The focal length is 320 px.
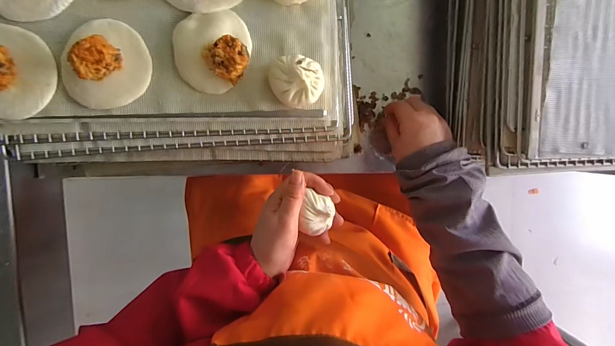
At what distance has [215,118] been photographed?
36.3cm

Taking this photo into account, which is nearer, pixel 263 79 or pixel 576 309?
pixel 263 79

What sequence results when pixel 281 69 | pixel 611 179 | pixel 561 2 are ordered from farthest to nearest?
pixel 611 179 > pixel 561 2 > pixel 281 69

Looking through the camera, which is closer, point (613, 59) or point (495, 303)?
point (495, 303)

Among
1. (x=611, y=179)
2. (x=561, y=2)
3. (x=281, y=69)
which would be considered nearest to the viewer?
(x=281, y=69)

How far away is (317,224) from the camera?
0.359 m

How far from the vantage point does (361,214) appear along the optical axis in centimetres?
53.3

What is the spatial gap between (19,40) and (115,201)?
0.969 meters

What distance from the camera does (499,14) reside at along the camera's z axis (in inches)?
15.64

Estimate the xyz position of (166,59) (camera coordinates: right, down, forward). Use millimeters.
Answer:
(-152, -123, 344)

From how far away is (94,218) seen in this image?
1.120 meters

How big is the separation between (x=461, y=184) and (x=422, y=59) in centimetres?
23.7

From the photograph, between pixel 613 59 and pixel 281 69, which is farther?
pixel 613 59

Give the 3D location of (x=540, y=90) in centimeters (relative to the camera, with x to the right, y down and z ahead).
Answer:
(27.9, -9.9, 38.0)

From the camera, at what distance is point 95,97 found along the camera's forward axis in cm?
33.3

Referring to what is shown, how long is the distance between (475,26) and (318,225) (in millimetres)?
339

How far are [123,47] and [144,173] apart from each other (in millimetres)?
190

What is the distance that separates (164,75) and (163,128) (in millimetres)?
59

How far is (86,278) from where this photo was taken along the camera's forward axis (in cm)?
113.5

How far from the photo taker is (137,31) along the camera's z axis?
1.102ft

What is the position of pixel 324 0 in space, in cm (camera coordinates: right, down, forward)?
(2.0, -19.5, 35.9)

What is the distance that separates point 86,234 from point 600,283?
7.107ft

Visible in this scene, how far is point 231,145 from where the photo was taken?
388 millimetres
